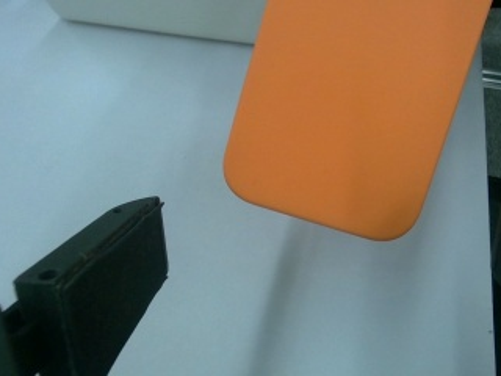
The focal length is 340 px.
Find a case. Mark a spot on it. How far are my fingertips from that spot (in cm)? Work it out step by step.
Where the fingertips would meet: at (322, 210), depth ~ 11.4 cm
Case: at (353, 118), depth ~ 12.1 cm
Forward = object depth - fingertip depth = 12.1 - 11.4 = 0.7 cm
Right of the fingertips ~ 1.2 cm
Down from the fingertips ~ -3.2 cm
Total distance = sqrt(forward**2 + right**2 + down**2) = sqrt(0.7**2 + 1.2**2 + (-3.2)**2) = 3.5 cm
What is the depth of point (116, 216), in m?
0.08
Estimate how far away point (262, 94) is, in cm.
12.2
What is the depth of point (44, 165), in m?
0.23
